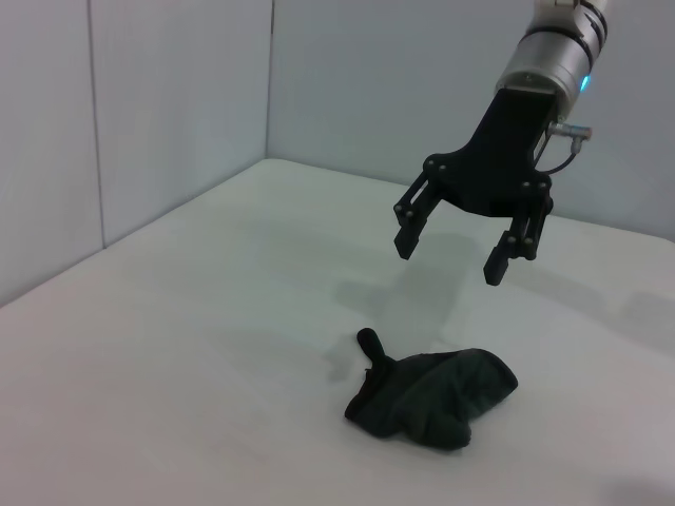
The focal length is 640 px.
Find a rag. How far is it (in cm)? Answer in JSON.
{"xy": [432, 395], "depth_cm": 46.0}
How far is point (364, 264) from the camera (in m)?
0.70
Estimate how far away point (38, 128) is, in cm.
54.2
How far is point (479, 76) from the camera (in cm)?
85.3
